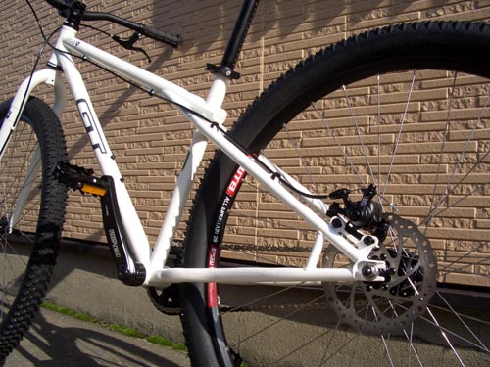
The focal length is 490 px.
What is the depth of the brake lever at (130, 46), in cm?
147.4
